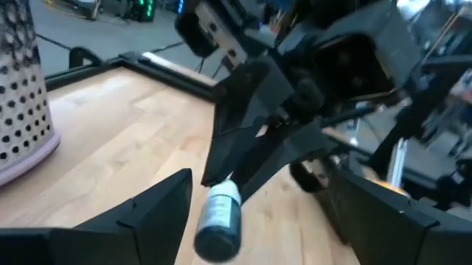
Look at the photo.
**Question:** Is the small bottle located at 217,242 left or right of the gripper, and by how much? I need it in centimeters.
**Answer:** left 1.8

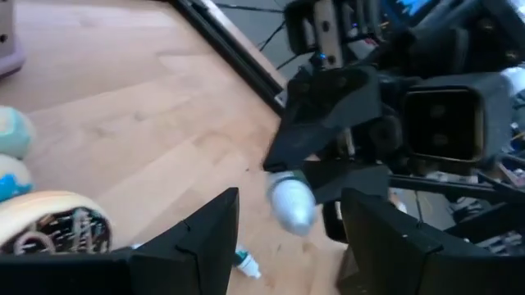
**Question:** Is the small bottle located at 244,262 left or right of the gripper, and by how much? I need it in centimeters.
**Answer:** left 3.0

